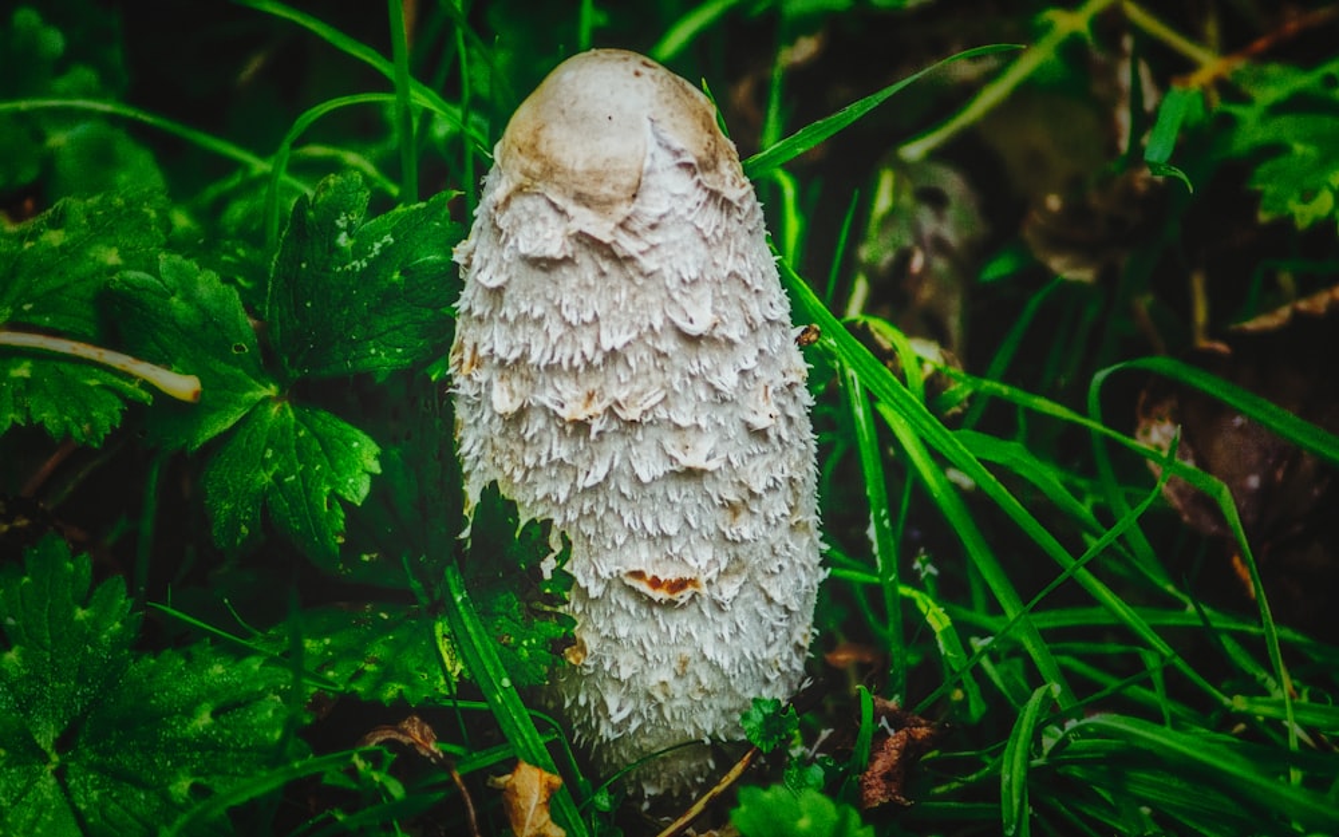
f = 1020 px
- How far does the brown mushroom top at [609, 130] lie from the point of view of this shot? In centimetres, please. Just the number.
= 14.0
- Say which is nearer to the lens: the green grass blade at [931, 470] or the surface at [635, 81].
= surface at [635, 81]
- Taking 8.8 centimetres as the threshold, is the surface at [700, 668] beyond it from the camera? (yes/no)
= yes
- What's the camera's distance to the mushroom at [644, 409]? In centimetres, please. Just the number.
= 14.7
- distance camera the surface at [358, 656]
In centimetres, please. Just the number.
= 15.5
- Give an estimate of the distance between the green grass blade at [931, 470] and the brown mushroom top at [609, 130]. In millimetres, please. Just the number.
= 85
